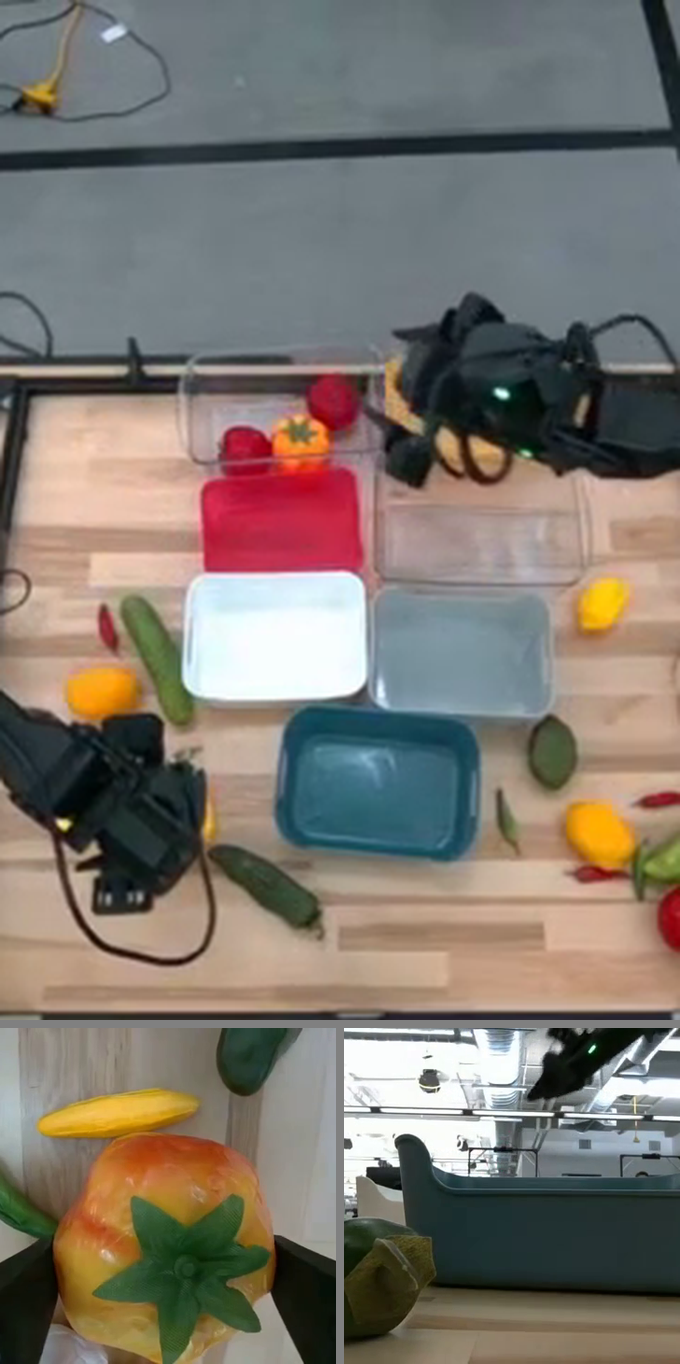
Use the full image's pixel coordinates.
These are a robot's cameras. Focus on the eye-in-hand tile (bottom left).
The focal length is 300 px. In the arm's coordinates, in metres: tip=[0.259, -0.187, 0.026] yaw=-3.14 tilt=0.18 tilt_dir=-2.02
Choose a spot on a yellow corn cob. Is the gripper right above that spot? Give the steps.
Yellow corn cob: pixel (119, 1113)
Going straight down, the gripper lands at: (163, 1252)
Error right in the picture ≈ -0.016 m
Error up in the picture ≈ 0.051 m
Picture right, in the arm's axes = (cos(yaw), sin(yaw)) = (cos(-3.14), sin(-3.14)) = (-1.000, -0.002)
Picture up, in the arm's axes = (-sin(yaw), cos(yaw)) = (0.002, -1.000)
Move = error right · picture right + error up · picture up = -0.016 · (-1.000, -0.002) + 0.051 · (0.002, -1.000) = (0.016, -0.051) m
Goal = tip + move = (0.259, -0.187) + (0.016, -0.051) = (0.275, -0.238) m
Length of the move = √(0.016² + (-0.051)²) = 0.053 m
Lined up (within 0.02 m)? 0.053 ≥ 0.02, so no
